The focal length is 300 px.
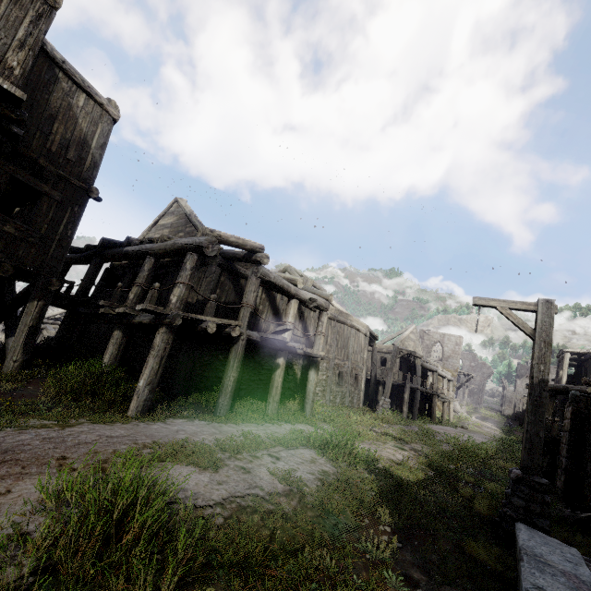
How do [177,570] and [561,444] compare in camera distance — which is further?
[561,444]

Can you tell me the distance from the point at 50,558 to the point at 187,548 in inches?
45.7

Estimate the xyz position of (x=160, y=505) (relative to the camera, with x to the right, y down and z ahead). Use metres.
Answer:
(-1.47, 2.28, 3.21)

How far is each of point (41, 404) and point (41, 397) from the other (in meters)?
0.80

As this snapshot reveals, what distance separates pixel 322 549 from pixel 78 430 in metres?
4.23

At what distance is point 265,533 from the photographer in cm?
367

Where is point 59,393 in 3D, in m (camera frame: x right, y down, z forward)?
(-5.62, 2.34, 7.04)

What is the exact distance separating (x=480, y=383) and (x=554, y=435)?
56104 mm

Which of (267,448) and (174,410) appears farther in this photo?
(174,410)

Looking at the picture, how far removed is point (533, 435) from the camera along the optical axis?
5.82m

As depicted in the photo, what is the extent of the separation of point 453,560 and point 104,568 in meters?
4.68

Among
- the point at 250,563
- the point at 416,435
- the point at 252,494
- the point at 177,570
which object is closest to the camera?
the point at 177,570

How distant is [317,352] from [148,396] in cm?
660

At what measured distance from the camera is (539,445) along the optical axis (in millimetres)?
5734

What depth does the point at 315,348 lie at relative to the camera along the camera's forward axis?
1286 cm

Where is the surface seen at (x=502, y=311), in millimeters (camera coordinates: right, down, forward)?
(4760, 371, 6785)

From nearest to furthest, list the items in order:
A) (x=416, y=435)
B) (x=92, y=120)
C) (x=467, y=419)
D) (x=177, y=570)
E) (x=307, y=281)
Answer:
(x=177, y=570)
(x=92, y=120)
(x=416, y=435)
(x=307, y=281)
(x=467, y=419)

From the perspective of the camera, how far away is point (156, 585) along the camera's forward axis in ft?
8.56

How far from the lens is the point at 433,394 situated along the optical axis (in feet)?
90.4

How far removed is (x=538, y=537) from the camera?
4.25m

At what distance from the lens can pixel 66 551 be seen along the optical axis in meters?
2.48

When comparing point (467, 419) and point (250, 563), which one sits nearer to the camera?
point (250, 563)

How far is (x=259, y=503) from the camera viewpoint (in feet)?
13.6
